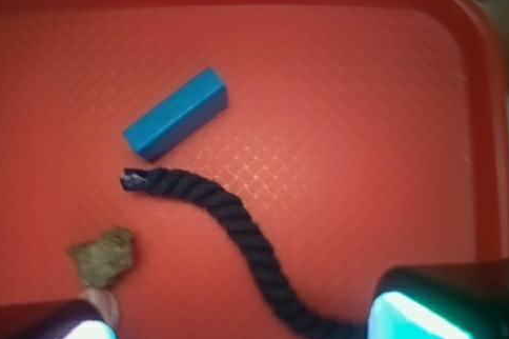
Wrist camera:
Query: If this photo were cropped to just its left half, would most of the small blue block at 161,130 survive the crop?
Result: Yes
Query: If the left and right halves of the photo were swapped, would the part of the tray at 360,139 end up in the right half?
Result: No
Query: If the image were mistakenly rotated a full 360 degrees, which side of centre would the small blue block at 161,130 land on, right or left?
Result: Left
